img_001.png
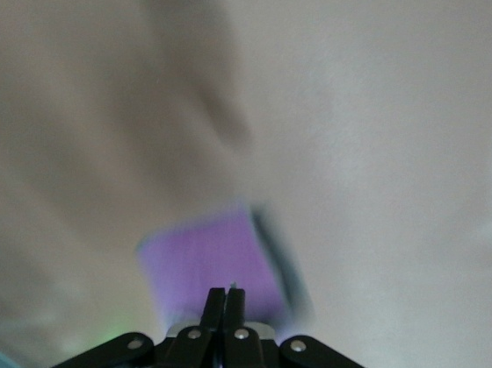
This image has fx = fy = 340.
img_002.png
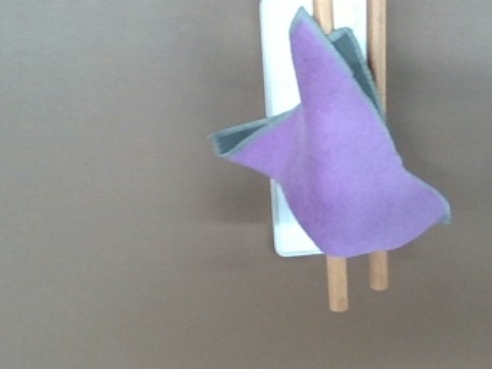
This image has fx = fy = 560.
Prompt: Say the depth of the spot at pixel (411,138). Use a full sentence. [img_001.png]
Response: The distance between the lens and the spot at pixel (411,138) is 42.5 cm.

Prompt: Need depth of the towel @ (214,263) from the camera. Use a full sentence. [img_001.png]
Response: In camera coordinates, the towel @ (214,263) has a depth of 23.7 cm.

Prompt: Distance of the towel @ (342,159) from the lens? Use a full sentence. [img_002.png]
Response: Along the camera's viewing axis, the towel @ (342,159) is 38.8 cm out.

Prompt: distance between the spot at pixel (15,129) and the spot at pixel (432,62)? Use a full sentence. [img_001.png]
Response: The spot at pixel (15,129) and the spot at pixel (432,62) are 51.0 cm apart.

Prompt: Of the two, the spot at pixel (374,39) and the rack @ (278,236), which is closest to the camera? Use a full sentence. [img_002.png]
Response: For the spot at pixel (374,39) versus the rack @ (278,236), closer to the camera is the spot at pixel (374,39).

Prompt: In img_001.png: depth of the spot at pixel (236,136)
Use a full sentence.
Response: The image puts the spot at pixel (236,136) at a depth of 43.4 cm.

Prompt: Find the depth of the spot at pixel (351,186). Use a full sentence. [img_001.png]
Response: The spot at pixel (351,186) has a depth from the camera of 47.1 cm.

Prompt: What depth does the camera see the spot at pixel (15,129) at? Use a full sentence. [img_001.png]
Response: Measured from the camera, the spot at pixel (15,129) is 43.9 cm away.

